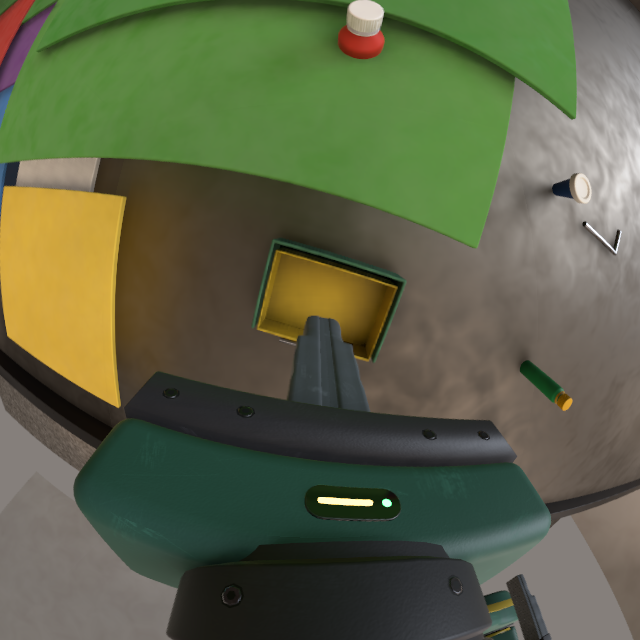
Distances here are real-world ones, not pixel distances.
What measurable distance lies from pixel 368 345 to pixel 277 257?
0.133 meters

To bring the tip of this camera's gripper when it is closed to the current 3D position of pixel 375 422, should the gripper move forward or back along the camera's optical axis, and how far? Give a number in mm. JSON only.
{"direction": "back", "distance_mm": 114}

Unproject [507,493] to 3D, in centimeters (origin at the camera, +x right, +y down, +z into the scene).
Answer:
(4.6, 4.2, 4.7)

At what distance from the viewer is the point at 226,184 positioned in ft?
0.855

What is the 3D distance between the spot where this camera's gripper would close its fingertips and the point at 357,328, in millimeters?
123

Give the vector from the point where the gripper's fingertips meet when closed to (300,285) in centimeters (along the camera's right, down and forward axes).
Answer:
(-2.0, -4.5, 10.3)

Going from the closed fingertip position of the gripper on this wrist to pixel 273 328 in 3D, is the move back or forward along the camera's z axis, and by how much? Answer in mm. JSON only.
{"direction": "forward", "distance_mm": 98}

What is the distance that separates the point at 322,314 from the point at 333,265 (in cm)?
6.2

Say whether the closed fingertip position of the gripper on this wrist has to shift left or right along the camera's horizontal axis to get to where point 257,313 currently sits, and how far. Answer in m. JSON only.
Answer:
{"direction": "left", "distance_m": 0.061}

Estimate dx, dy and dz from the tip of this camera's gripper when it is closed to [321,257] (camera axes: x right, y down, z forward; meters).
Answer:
(0.002, -0.074, 0.095)

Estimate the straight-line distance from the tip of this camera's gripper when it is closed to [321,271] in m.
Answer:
0.114

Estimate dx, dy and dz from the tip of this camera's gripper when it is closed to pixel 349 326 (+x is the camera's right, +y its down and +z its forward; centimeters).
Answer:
(3.2, -0.2, 11.5)

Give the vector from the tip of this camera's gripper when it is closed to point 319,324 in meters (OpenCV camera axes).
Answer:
(0.000, -0.006, -0.020)

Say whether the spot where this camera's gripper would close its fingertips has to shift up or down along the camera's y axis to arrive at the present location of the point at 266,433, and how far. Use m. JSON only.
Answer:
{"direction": "down", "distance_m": 0.017}

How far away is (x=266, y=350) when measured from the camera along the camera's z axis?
1.051 ft

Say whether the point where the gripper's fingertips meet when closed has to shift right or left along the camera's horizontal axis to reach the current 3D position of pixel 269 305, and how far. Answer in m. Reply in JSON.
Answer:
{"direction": "left", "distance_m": 0.055}

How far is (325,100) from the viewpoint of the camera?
0.525ft

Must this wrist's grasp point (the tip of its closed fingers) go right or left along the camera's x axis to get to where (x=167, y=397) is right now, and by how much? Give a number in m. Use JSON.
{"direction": "left", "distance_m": 0.039}

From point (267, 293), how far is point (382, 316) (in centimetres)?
11.6

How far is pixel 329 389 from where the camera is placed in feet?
0.338
